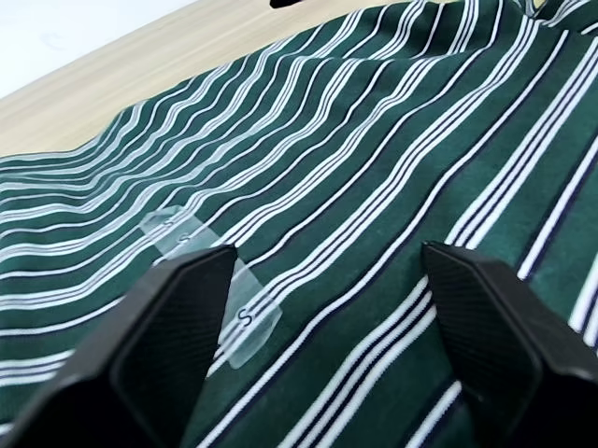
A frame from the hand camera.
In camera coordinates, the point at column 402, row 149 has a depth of 5.3 in.
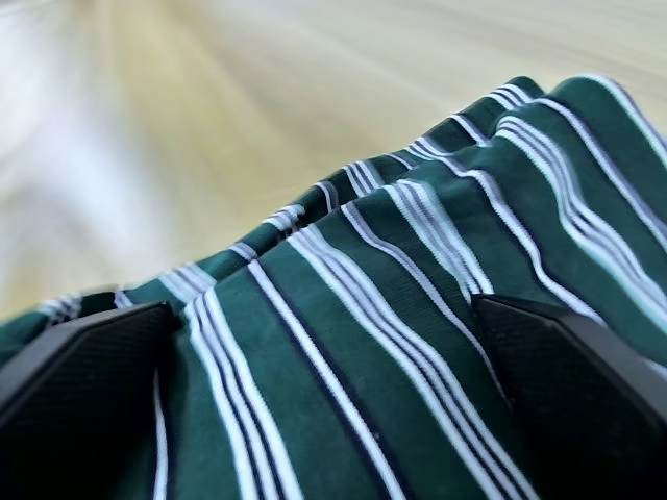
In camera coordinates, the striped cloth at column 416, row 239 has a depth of 3.9 in.
